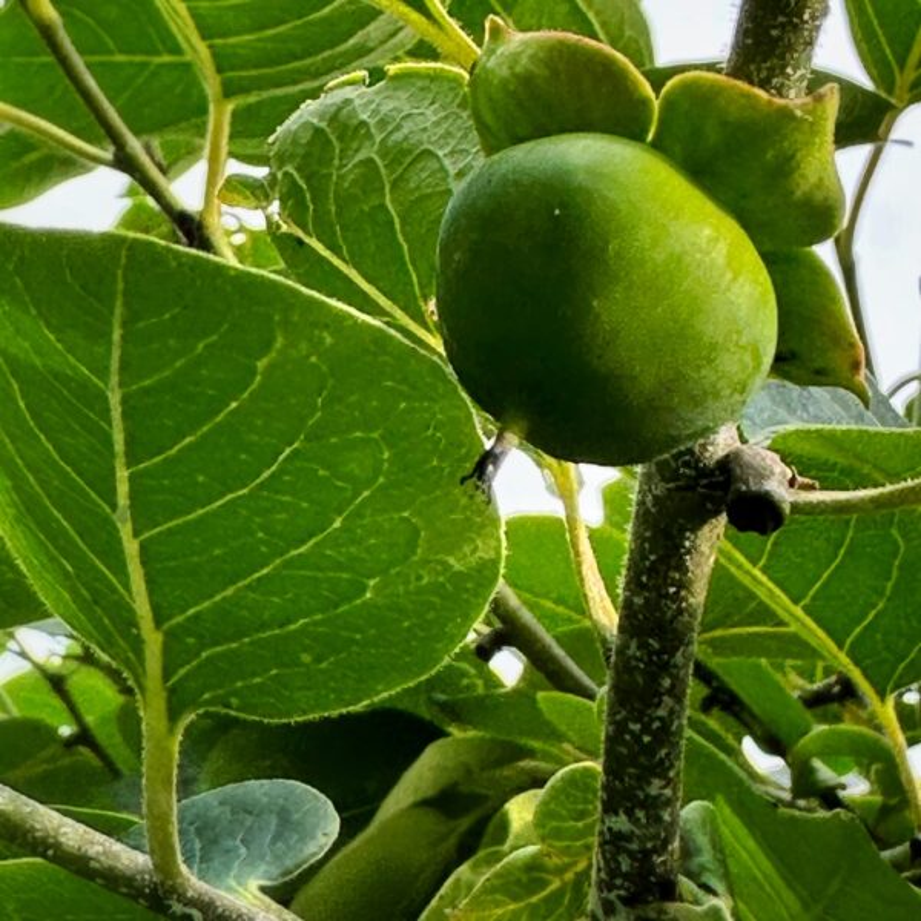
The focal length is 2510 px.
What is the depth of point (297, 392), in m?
0.293
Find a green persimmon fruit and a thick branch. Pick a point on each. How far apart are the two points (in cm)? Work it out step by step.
Green persimmon fruit: pixel (600, 300), depth ≈ 25.3 cm
Thick branch: pixel (657, 676), depth ≈ 29.2 cm
Offset in the image plane ≈ 4.2 cm
Depth offset = 29.2 − 25.3 = 3.9 cm
Total distance = √(offset in the image plane² + depth offset²) = √(4.2² + 3.9²) = 5.7 cm
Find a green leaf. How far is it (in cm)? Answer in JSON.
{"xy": [373, 188], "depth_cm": 36.8}
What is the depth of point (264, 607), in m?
0.321
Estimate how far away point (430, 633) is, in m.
0.325
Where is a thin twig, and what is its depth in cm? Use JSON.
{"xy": [71, 708], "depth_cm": 49.6}
